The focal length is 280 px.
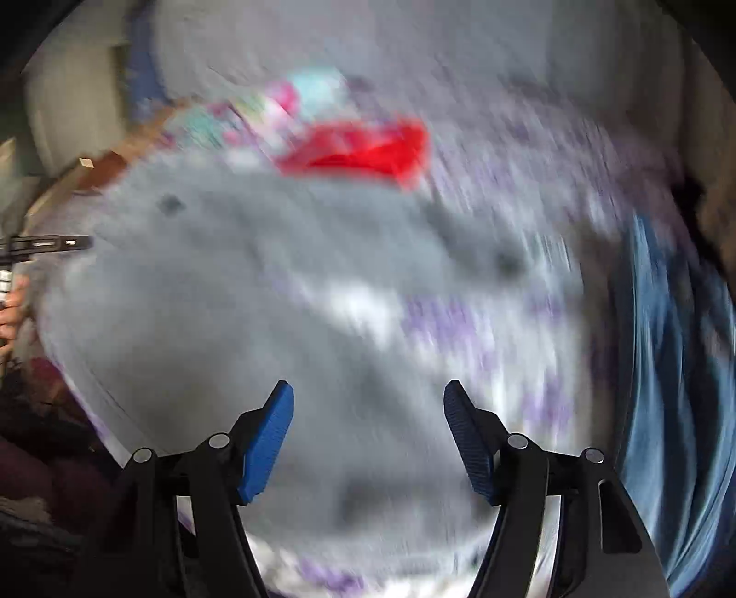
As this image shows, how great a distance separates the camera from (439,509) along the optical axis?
0.441 ft

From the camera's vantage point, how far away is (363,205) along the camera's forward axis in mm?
327

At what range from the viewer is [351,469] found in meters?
0.151

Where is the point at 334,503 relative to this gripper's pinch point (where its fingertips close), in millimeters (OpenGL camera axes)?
(-22, -74, -8)

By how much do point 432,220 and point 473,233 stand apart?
1.94 inches

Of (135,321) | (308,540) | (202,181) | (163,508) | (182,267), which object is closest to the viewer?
(163,508)

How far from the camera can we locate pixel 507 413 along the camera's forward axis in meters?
0.173

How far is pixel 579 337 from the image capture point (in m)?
0.205

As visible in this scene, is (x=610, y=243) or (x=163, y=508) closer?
(x=163, y=508)

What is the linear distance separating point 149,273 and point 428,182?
379mm

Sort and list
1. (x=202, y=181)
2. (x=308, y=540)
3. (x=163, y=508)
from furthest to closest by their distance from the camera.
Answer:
(x=202, y=181), (x=308, y=540), (x=163, y=508)

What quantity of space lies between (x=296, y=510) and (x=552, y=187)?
548mm

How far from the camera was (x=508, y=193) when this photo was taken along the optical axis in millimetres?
355

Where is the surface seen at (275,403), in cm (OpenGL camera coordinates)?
(-3.4, -3.3, -9.6)

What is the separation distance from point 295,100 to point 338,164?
414mm

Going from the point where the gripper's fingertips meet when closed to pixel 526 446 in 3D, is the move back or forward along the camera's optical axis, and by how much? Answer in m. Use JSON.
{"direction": "back", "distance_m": 0.060}

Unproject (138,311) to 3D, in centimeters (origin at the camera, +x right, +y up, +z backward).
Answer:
(-23.6, 0.2, -21.8)

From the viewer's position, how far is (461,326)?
22.0cm

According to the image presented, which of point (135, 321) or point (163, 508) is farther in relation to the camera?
point (135, 321)

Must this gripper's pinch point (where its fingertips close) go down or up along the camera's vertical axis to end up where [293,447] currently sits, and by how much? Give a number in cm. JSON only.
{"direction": "down", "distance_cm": 4.7}

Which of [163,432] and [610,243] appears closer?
[163,432]

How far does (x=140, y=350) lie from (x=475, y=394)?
28.2 cm

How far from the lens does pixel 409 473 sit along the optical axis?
0.149m

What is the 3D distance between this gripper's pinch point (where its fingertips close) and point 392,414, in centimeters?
5.3

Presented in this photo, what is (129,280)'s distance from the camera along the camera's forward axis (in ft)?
0.802

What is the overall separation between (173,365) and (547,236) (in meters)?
0.420

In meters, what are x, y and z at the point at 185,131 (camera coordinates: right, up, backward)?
(-0.508, 0.499, -0.535)
